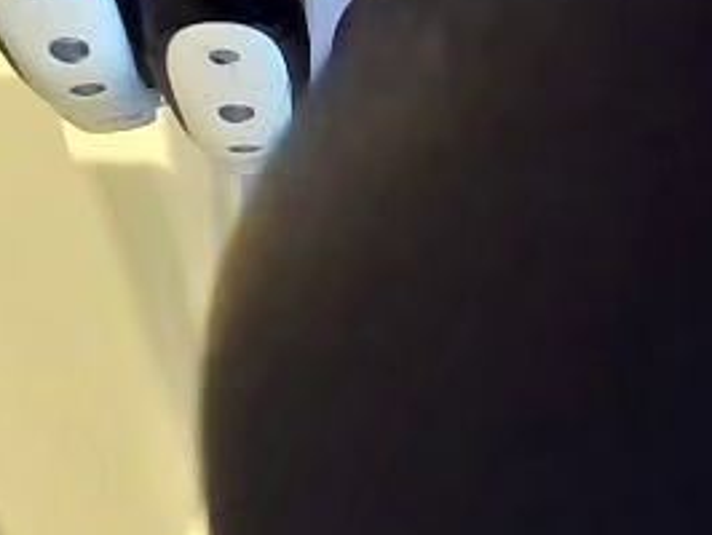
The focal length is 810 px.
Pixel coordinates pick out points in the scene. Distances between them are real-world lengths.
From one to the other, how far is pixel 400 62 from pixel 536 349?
0.090 feet

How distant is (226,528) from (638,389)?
1.50 inches

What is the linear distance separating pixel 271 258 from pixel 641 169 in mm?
33

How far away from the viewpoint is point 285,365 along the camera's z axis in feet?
0.22

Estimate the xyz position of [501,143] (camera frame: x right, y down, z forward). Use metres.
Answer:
(0.011, -0.009, 0.058)

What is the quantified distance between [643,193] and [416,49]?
0.077 feet

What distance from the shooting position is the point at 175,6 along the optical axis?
97mm

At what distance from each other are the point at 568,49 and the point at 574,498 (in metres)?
0.03

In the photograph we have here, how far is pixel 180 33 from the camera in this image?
9.7 centimetres

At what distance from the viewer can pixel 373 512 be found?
0.06 meters

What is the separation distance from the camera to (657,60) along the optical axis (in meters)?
0.05

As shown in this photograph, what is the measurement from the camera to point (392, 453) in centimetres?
6.0

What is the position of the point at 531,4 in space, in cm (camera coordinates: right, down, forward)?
(1.3, -2.0, 5.8)

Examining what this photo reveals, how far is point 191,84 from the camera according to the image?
0.338 ft

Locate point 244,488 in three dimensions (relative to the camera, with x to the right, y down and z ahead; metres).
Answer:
(-0.009, 0.018, 0.069)

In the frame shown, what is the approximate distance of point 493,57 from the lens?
59mm

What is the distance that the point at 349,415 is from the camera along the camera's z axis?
0.06m
